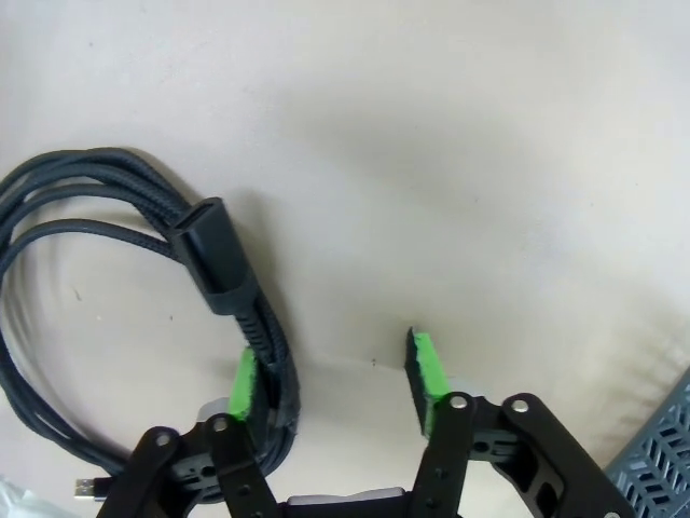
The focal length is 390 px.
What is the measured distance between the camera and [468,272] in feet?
0.482

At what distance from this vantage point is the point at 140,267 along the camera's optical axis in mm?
134

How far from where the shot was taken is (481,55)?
11.6cm

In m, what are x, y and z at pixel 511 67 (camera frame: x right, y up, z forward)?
(0.058, 0.070, 0.118)

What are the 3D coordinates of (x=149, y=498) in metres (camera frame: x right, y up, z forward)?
(-0.048, -0.057, 0.075)

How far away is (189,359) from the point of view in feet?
0.495

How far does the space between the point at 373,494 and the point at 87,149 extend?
0.459 feet

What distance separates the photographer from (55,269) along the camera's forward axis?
13.0 cm

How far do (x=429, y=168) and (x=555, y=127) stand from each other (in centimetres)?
5.4

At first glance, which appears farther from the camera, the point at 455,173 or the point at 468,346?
the point at 468,346

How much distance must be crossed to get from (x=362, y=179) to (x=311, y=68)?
41 millimetres

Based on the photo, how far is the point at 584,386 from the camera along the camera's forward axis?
183 mm

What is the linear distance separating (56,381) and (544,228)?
0.236m

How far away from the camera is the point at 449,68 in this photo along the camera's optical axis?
117 mm

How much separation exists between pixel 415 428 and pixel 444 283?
0.079m

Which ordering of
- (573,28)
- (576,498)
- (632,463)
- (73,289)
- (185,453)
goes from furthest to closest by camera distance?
(632,463) > (73,289) > (573,28) > (185,453) > (576,498)

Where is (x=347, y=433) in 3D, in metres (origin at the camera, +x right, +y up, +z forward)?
(0.000, -0.080, 0.174)

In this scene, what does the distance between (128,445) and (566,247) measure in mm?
233

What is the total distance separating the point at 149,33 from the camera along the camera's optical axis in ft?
0.336

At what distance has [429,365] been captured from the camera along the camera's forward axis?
0.127m

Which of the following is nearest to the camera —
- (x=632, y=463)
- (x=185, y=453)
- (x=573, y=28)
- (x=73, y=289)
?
(x=185, y=453)

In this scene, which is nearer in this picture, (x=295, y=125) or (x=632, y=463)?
(x=295, y=125)

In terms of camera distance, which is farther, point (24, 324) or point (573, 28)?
point (24, 324)
